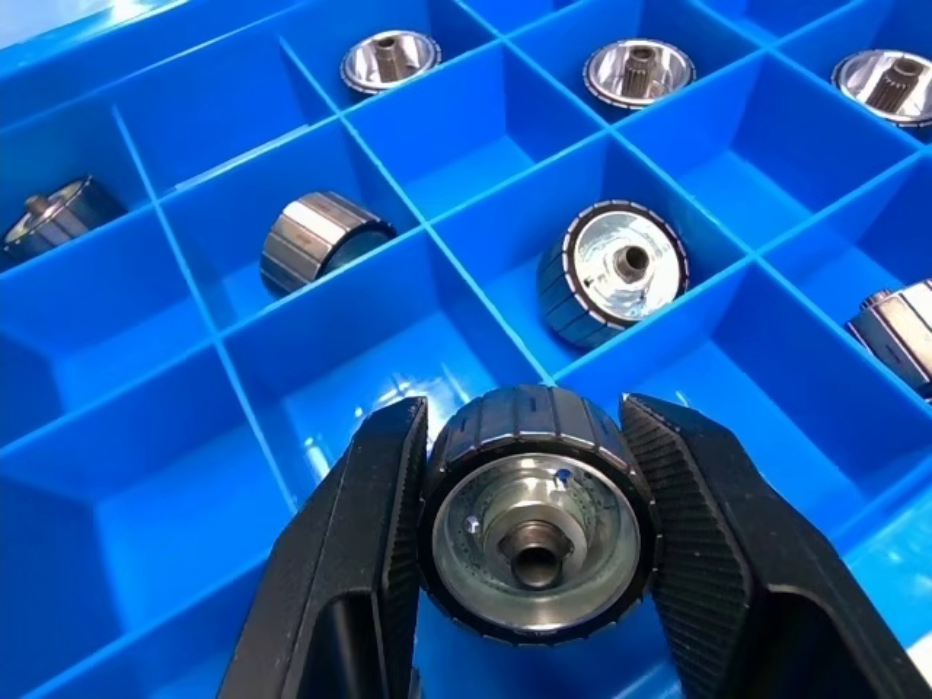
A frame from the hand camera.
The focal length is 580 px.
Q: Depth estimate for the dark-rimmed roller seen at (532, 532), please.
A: 7.5 cm.
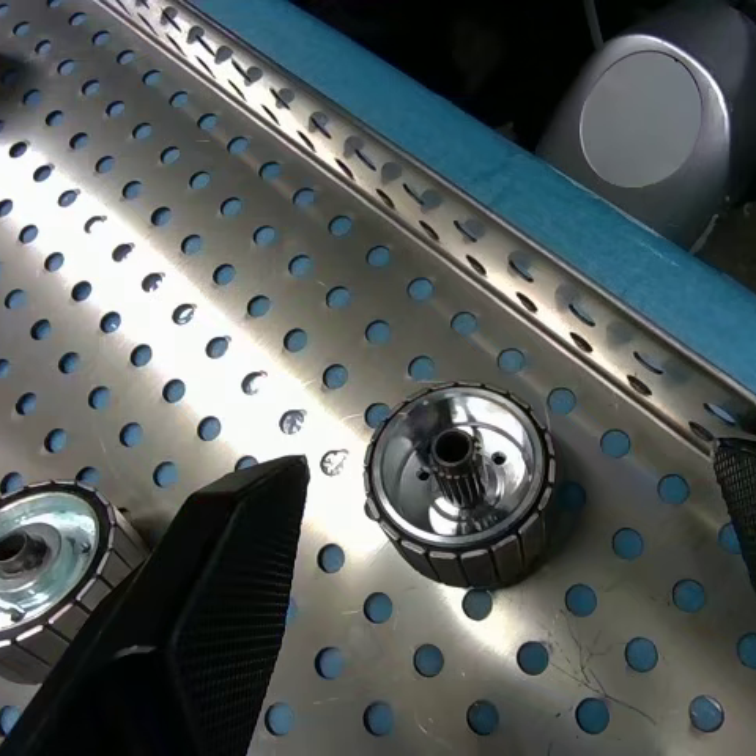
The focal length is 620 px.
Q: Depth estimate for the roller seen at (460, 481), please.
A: 11.6 cm.
